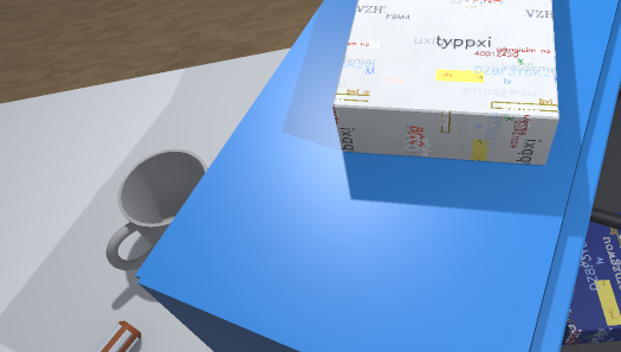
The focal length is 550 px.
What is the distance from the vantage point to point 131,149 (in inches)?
26.79

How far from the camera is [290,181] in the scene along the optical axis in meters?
0.274

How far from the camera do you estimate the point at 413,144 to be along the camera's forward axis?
0.260m

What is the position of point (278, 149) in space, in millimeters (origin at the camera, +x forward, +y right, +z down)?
(287, -16, -14)

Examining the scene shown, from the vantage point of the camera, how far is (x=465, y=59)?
25.1 centimetres

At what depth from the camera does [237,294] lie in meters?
0.246

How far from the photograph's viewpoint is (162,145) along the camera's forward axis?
2.219 feet

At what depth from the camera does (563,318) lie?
0.721ft

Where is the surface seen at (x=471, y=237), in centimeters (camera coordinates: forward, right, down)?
(24.0, 7.2, 2.8)

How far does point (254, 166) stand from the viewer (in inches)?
11.16

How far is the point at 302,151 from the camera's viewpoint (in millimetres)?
284
